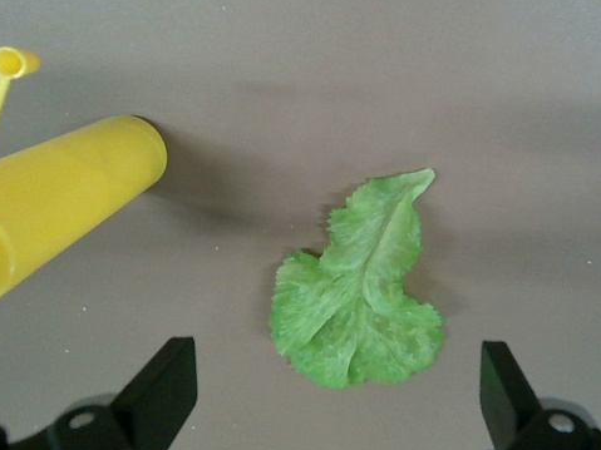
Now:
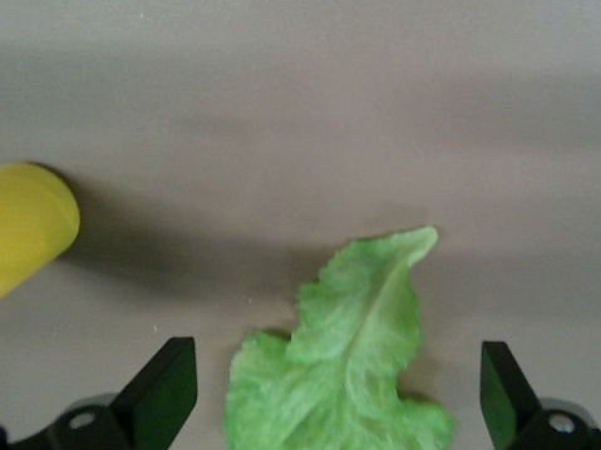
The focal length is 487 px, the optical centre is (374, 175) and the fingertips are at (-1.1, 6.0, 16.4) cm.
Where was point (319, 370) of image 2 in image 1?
[343, 281]
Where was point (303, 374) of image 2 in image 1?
[330, 283]
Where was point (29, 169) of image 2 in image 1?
[132, 120]
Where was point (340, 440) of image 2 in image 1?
[357, 339]
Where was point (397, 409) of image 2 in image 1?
[403, 303]
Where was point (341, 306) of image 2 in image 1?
[361, 229]
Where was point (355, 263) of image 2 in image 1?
[372, 196]
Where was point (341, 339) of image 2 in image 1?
[361, 255]
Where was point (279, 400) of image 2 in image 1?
[312, 301]
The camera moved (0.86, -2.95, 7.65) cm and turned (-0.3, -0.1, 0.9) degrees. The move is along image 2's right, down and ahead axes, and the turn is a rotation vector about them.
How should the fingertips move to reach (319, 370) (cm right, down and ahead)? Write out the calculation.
Match in image 1: (343, 281)
Lens distortion: small
Without the rotation = (343, 281) rotated by (0.3, 0.1, -0.9) degrees = (346, 279)
Disparity in y = 279 - 370 = -91 px
Pixels from centre = 279 - 175 = 104 px
Depth = (focal length * move down - pixels from centre * move ahead) / disparity = (487 * (-2.95) - 104 * 7.65) / (-91) = (-1436.65 - 795.6) / (-91) = -2232.25 / (-91) = 24.5 cm
Right of the camera = (x - centre x) * depth / focal length = (319 - 374) * 24.5 / 487 = -2.8 cm
Down from the camera = (y - centre y) * depth / focal length = (370 - 175) * 24.5 / 487 = 9.8 cm
Offset = (right, down, depth) - fingertips = (-2.8, 9.8, 24.5) - (-1.1, 6.0, 16.4) = (-1.7, 3.8, 8.1) cm
Between the fingers? no
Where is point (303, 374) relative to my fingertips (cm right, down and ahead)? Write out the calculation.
Match in image 1: (330, 283)
Lens distortion: small
Without the rotation = (330, 283) rotated by (0.3, 0.1, -0.9) degrees = (333, 281)
Disparity in y = 281 - 374 = -93 px
Pixels from centre = 281 - 175 = 106 px
Depth = (focal length * move down - pixels from centre * move ahead) / disparity = (487 * (-2.95) - 106 * 7.65) / (-93) = (-1436.65 - 810.9) / (-93) = -2247.55 / (-93) = 24.2 cm
Right of the camera = (x - centre x) * depth / focal length = (303 - 374) * 24.2 / 487 = -3.5 cm
Down from the camera = (y - centre y) * depth / focal length = (374 - 175) * 24.2 / 487 = 9.9 cm
Offset = (right, down, depth) - fingertips = (-3.5, 9.9, 24.2) - (-1.1, 6.0, 16.4) = (-2.4, 3.9, 7.8) cm
Between the fingers? no
